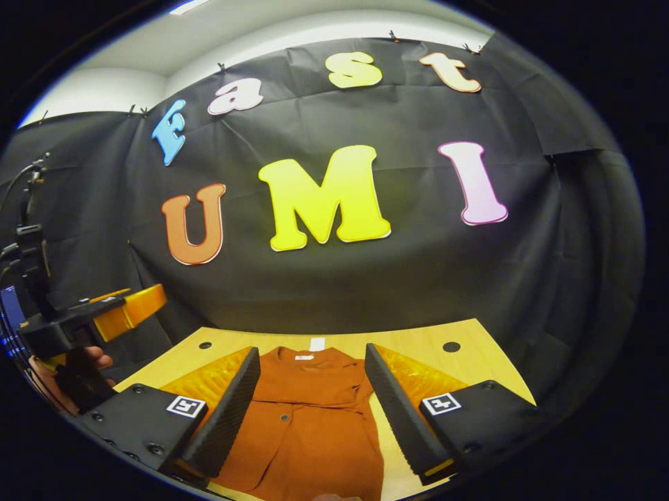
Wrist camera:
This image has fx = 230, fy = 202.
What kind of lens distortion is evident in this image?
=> Fisheye distortion
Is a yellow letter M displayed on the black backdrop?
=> Yes, it is.
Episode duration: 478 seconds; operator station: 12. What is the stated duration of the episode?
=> 478 seconds
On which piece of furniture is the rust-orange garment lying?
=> Table
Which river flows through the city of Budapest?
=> The Danube flows through Budapest.
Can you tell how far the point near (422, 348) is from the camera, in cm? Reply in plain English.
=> The point near (422, 348) sits about 57.4cm away.
